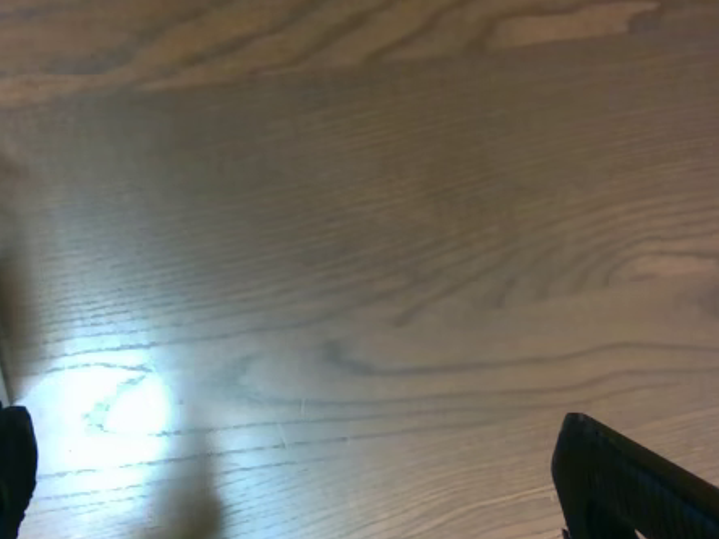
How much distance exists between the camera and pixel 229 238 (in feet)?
1.09

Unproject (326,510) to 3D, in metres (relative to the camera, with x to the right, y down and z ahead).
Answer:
(-0.027, 0.187, 0.409)

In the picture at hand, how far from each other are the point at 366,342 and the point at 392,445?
0.297 ft

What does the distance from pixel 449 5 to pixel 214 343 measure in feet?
0.87

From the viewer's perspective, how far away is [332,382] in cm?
38.1

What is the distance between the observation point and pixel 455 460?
428 millimetres

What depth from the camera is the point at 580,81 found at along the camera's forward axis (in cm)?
36.9

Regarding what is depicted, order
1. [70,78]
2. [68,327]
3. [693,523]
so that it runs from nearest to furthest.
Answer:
[693,523] → [70,78] → [68,327]

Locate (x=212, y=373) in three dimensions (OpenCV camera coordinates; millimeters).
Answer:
(-101, 72, 354)

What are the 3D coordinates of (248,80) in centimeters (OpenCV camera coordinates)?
(-6.7, -11.5, 31.0)

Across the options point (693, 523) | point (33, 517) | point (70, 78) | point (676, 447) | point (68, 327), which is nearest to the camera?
point (693, 523)

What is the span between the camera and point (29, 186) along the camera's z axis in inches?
11.46

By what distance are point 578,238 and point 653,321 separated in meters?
0.10

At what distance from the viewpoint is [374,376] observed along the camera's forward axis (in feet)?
1.27

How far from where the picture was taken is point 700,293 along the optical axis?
44.6cm

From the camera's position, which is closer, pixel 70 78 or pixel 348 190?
pixel 70 78

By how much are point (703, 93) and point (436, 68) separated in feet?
0.66

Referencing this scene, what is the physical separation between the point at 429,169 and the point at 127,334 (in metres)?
0.23

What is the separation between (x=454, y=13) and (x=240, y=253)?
202 millimetres

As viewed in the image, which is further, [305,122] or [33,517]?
[33,517]

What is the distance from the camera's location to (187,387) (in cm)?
35.1

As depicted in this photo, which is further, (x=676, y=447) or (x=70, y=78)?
(x=676, y=447)

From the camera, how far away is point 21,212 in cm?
29.4
